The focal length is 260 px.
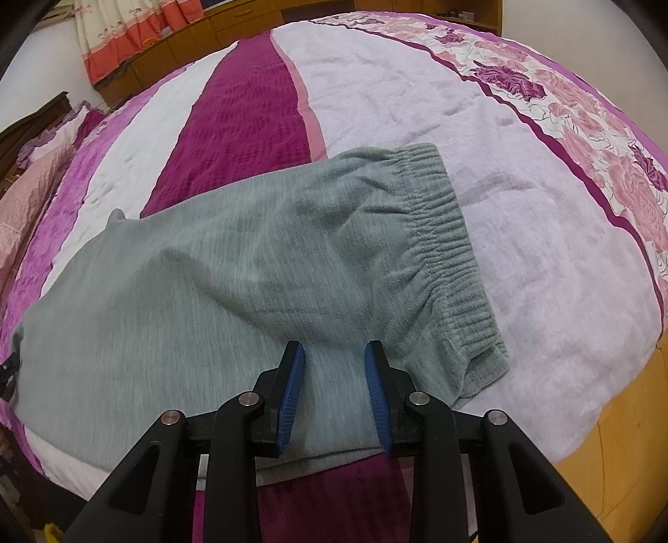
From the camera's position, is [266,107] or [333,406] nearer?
[333,406]

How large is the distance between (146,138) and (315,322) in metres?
0.48

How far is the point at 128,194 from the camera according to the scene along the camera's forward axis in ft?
0.80

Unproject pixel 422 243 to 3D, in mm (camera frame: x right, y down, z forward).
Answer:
(37, -12, 104)

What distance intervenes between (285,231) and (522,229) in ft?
0.42

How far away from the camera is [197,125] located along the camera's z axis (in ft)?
0.93

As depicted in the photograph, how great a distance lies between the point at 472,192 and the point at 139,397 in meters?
0.23

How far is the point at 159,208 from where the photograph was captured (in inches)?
7.53

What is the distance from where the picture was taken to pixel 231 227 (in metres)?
0.13

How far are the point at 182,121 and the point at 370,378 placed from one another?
1.446 feet

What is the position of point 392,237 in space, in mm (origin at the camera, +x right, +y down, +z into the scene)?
(25, -14, 108)

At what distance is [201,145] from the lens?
24.3 cm

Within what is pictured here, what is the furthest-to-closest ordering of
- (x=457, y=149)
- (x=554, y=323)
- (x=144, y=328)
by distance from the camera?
(x=457, y=149)
(x=144, y=328)
(x=554, y=323)

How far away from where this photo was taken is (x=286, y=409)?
74mm

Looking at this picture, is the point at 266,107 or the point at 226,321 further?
the point at 266,107

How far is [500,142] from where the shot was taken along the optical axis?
15.6cm

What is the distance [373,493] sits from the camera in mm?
78

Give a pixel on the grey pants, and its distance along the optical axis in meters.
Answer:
[232, 268], 0.119 meters
